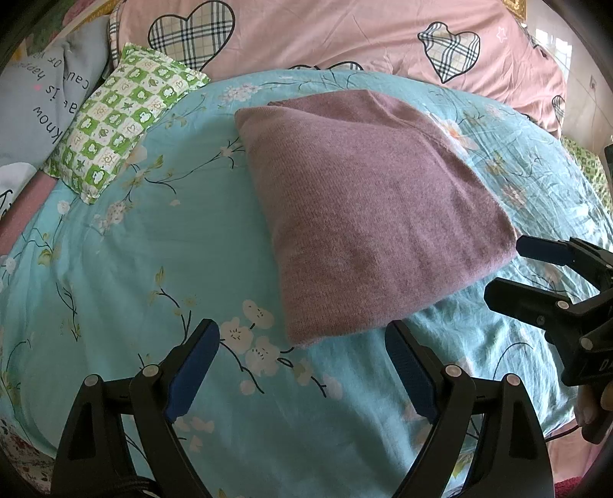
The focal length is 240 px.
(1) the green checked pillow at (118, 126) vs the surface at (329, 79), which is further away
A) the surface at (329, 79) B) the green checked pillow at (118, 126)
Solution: A
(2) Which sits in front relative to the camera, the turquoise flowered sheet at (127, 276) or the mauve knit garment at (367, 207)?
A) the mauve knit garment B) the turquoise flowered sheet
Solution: A
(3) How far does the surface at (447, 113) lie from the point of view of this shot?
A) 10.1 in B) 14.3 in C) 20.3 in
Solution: B
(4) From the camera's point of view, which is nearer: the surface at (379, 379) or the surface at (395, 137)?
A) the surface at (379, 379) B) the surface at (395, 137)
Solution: A
